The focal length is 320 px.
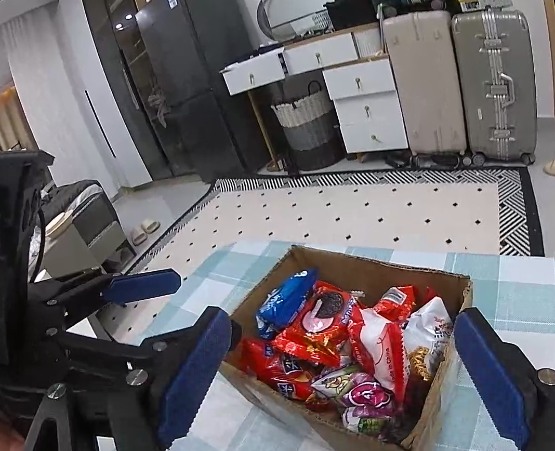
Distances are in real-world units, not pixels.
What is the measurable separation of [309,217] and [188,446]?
4.121ft

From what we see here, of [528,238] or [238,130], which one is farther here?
[238,130]

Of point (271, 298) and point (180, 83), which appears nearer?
point (271, 298)

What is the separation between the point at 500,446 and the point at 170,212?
7.712 feet

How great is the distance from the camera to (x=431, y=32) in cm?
108.5

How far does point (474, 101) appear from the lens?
1.157 metres

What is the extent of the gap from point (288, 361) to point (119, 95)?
2.984 meters

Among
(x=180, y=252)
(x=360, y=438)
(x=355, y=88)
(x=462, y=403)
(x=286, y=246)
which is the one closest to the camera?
(x=360, y=438)

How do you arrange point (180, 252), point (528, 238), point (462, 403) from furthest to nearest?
point (180, 252) > point (528, 238) > point (462, 403)

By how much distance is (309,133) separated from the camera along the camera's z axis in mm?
1781

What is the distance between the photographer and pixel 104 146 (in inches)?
121.03

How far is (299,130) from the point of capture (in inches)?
70.12

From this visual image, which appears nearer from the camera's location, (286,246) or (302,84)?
(286,246)

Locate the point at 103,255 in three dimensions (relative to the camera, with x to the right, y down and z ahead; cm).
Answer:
(-107.4, 17.2, 173.0)

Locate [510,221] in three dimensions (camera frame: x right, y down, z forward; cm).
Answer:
(84.0, -1.9, 94.1)

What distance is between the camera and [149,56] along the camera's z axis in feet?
6.468

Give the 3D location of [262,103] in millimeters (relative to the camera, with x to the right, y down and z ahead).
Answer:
(-122, -785, 1974)

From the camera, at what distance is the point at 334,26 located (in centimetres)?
138.4

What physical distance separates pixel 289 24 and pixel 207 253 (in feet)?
4.952

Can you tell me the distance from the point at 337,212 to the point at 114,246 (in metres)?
1.365

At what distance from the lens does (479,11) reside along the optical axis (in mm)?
939

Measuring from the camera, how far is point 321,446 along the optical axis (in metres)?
0.246

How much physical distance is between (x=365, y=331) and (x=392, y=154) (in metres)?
1.569
